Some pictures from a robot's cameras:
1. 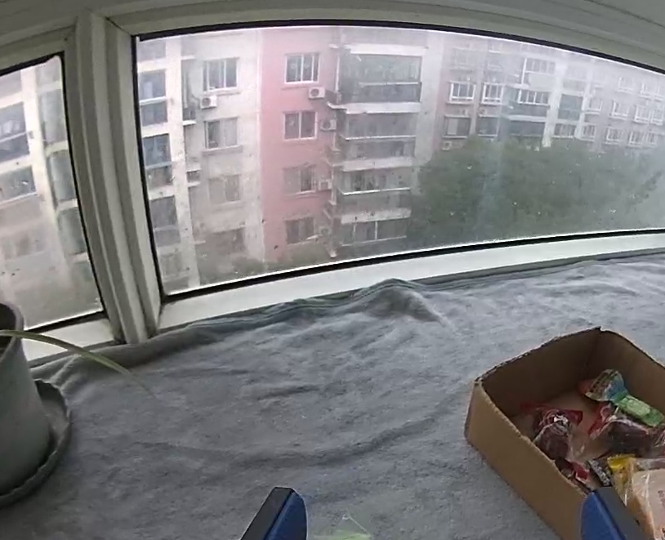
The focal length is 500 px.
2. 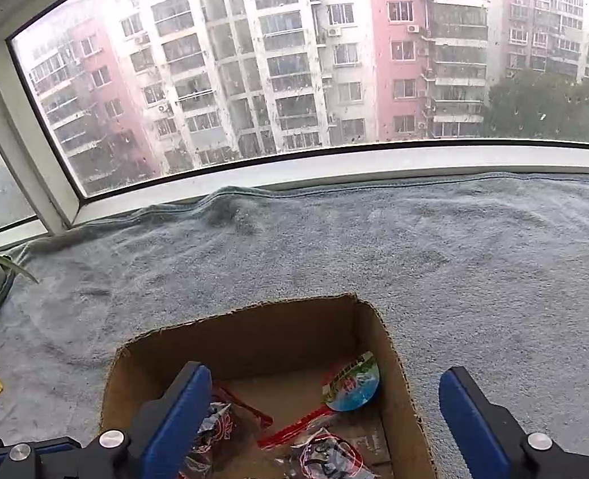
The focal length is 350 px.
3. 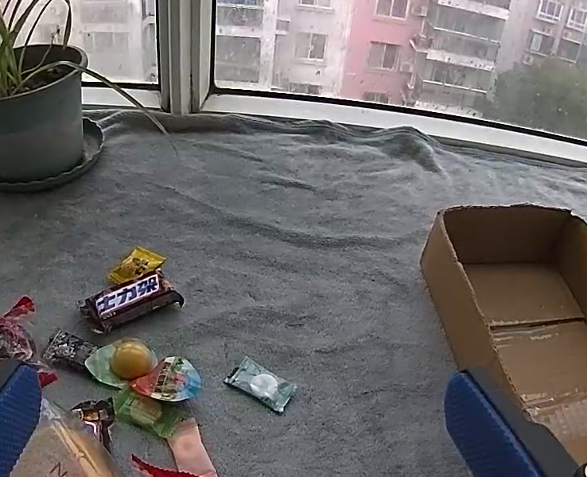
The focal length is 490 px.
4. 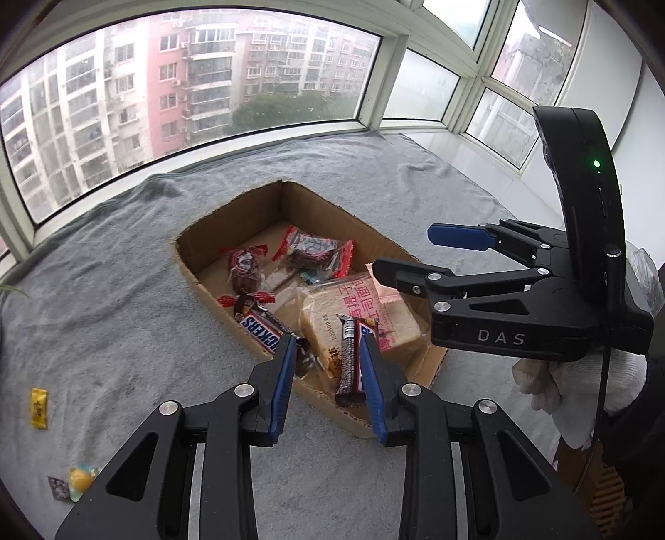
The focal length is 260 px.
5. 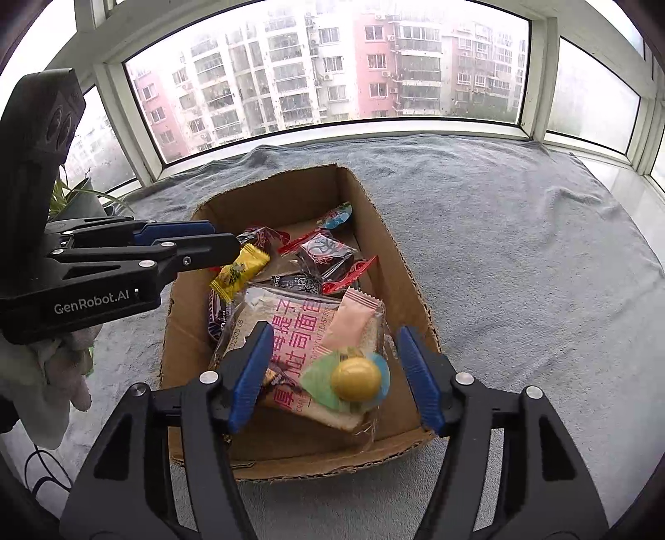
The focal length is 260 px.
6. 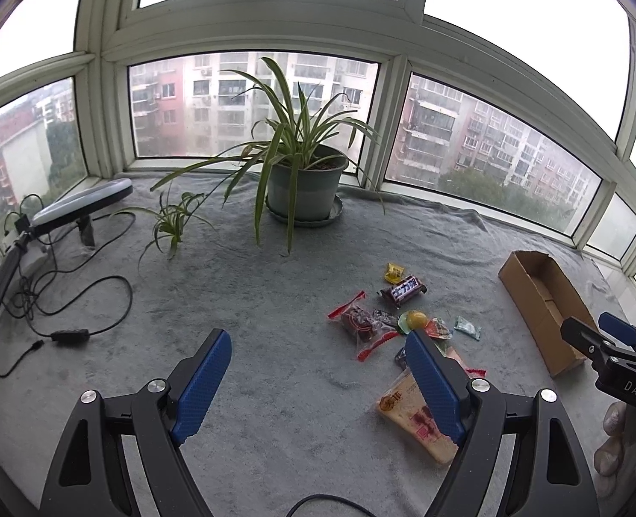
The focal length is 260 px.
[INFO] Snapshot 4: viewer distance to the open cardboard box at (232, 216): 27.0 centimeters.
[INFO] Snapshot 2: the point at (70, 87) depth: 35.1 centimeters.
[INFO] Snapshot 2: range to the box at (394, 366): 16.6 centimeters.
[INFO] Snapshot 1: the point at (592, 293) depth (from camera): 60.0 centimeters.
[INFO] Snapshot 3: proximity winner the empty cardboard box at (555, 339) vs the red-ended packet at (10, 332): The red-ended packet.
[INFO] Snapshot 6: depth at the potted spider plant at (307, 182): 40.8 centimeters.
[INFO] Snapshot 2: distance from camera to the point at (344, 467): 14.9 centimeters.
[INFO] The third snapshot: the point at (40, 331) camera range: 33.8 centimeters.
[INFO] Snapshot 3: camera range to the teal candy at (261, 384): 33.1 centimeters.
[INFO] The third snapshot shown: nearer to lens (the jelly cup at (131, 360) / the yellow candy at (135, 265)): The jelly cup.
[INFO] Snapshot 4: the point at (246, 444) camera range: 6.0 centimeters.
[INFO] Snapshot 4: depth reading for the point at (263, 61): 35.6 centimeters.
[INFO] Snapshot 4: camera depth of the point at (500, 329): 8.1 centimeters.
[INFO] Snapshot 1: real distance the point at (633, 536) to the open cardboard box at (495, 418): 27.2 centimeters.
